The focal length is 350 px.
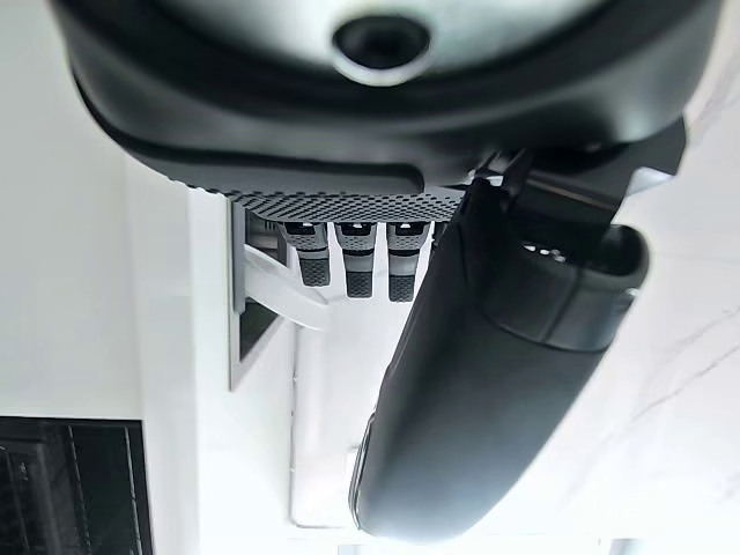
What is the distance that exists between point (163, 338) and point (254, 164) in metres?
0.26

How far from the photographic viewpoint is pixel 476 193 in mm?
62

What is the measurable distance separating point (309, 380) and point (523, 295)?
0.83m

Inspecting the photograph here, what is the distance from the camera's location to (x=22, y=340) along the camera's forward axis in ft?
0.94

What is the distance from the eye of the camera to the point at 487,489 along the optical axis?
79mm

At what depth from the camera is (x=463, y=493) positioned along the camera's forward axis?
0.08 m

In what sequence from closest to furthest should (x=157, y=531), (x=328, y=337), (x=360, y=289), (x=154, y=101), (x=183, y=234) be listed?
(x=154, y=101)
(x=360, y=289)
(x=183, y=234)
(x=157, y=531)
(x=328, y=337)

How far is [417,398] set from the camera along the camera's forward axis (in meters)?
0.07

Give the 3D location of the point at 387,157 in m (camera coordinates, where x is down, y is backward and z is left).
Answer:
(-0.024, -0.062, 0.000)

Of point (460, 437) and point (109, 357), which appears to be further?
point (109, 357)

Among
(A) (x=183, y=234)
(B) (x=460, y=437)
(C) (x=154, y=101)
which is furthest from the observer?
(A) (x=183, y=234)

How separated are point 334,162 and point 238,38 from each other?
0.87 inches

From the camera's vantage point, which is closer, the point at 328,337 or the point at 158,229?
the point at 158,229

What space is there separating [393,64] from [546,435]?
71mm

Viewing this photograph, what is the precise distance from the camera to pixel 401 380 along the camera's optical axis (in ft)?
0.24

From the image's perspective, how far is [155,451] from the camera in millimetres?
305

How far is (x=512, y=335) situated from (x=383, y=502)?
0.183ft

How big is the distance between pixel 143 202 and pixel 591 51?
11.22 inches

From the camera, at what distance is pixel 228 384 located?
1.040 ft

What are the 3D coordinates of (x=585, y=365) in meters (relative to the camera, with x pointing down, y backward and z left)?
(0.013, -0.061, -0.035)

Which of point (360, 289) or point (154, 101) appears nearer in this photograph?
point (154, 101)

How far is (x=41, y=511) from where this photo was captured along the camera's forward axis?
330 mm

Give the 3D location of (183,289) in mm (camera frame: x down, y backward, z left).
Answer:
(-2, -259, 150)
